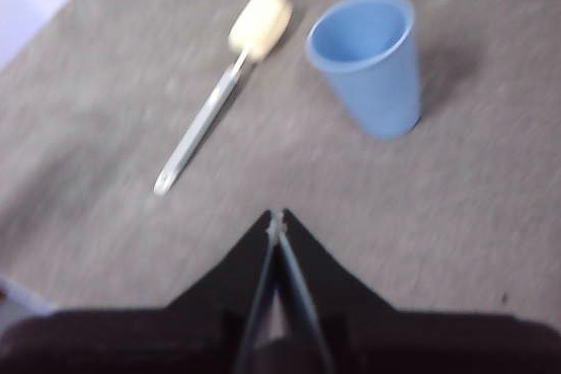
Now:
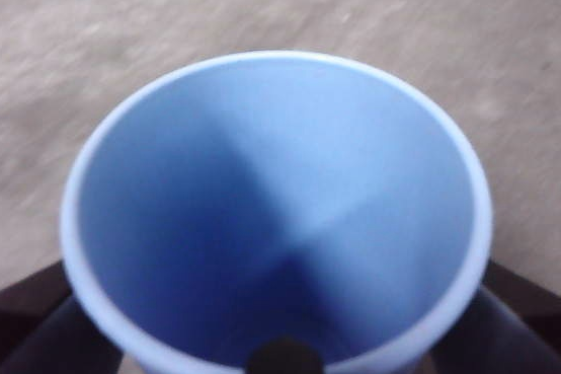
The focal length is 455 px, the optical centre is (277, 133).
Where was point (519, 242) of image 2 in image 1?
[455, 54]
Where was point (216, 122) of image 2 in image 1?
[326, 32]
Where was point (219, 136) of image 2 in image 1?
[328, 36]
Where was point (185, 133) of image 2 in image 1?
[319, 37]
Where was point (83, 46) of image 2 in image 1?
[218, 26]
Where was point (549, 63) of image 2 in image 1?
out of view
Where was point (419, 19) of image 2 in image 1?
out of view
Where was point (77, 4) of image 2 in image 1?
[199, 2]
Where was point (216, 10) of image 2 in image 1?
out of view
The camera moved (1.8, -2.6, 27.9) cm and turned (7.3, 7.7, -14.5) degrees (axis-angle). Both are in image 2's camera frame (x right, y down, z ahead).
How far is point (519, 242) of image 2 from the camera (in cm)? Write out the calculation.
In image 1: (455, 54)
Lens distortion: small
With the camera's turn undone = (455, 54) rotated by (-7.3, -7.7, 14.5) degrees = (393, 151)
Disparity in x = 393 - 519 = -126 px
Pixels from centre = 393 - 277 = 116 px
Depth = (focal length * move right - pixels from centre * move ahead) / disparity = (455 * 1.8 - 116 * 27.9) / (-126) = (819 - 3236.4) / (-126) = -2417.4 / (-126) = 19.2 cm
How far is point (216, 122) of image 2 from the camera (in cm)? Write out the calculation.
In image 1: (326, 32)
Lens distortion: small
With the camera's turn undone = (326, 32) rotated by (-7.3, -7.7, 14.5) degrees = (281, 99)
Disparity in x = 281 - 216 = 65 px
Pixels from centre = 281 - 277 = 4 px
Depth = (focal length * move right - pixels from centre * move ahead) / disparity = (455 * 1.8 - 4 * 27.9) / 65 = (819 - 111.6) / 65 = 707.4 / 65 = 10.9 cm
